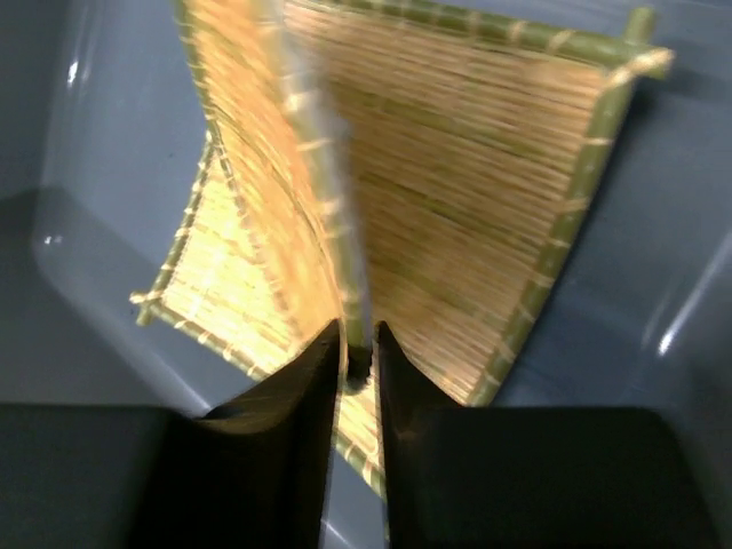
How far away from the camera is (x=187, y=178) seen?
286 mm

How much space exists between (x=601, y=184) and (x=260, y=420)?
0.153 m

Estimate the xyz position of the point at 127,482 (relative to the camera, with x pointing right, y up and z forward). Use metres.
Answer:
(-0.021, -0.018, 0.037)

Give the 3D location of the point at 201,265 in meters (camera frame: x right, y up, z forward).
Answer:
(-0.106, 0.003, 0.272)

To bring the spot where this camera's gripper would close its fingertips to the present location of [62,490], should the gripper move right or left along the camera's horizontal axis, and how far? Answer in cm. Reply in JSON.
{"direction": "left", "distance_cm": 1.6}

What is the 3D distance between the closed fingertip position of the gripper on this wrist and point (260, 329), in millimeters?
123

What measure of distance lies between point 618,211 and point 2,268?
448 millimetres

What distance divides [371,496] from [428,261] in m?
0.131

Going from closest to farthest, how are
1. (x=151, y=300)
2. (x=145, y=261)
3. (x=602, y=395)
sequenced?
(x=602, y=395) → (x=151, y=300) → (x=145, y=261)

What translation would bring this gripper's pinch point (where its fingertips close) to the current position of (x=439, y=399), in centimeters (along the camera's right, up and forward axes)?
(1.8, -0.5, -6.4)

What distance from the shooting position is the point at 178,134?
28.8 cm

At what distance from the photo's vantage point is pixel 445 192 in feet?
0.626

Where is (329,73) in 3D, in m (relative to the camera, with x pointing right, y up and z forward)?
(-0.022, 0.092, 0.209)

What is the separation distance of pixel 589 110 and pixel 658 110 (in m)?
0.026

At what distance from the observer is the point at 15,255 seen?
1.242 ft

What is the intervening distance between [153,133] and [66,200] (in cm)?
12.9

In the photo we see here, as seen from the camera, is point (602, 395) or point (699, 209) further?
point (602, 395)

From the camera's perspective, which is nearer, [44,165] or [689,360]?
[689,360]

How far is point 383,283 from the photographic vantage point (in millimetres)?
212

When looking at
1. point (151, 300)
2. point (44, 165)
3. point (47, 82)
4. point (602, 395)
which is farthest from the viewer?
point (44, 165)

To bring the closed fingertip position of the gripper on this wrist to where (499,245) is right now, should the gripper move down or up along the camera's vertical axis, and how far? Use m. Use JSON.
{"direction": "up", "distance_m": 0.029}

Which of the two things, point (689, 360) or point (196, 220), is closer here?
point (689, 360)

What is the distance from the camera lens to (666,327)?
0.162 meters

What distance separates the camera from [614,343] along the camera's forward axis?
0.171 m

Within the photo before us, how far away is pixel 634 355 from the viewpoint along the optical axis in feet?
0.550

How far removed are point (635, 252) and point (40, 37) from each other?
409 mm

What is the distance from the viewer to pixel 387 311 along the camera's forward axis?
0.212 meters
